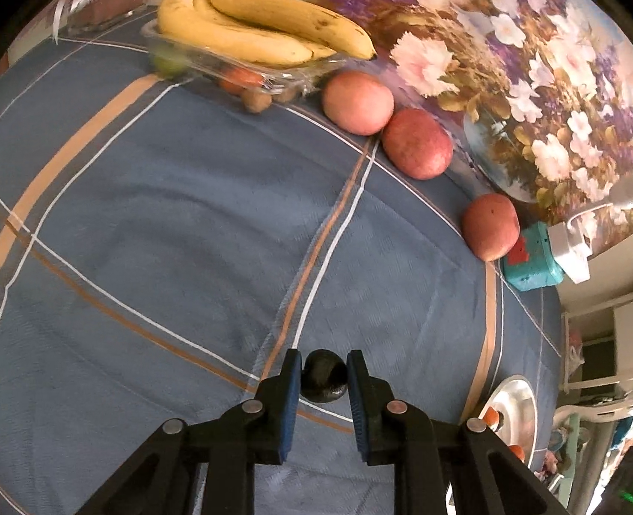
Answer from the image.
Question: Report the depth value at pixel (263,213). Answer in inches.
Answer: 7.1 inches

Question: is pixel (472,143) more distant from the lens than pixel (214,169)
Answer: Yes

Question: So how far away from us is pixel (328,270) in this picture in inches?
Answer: 7.4 inches

